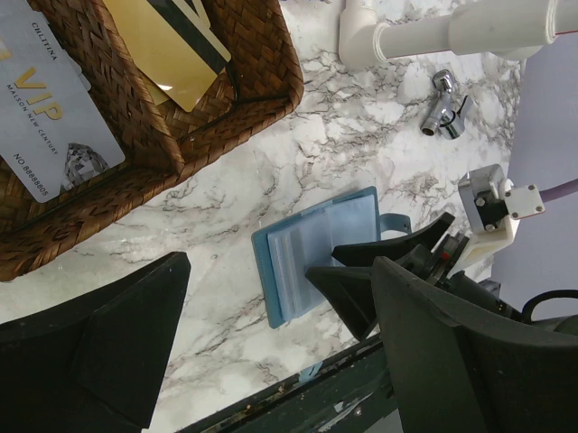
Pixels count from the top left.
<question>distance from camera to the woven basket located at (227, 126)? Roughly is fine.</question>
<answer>228 millimetres.</answer>
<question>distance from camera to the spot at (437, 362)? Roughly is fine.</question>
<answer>80 millimetres.</answer>
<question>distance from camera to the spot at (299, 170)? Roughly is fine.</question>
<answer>336 millimetres.</answer>
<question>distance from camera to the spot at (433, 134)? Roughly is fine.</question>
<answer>461 millimetres.</answer>
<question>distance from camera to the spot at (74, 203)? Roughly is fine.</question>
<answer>202 millimetres.</answer>
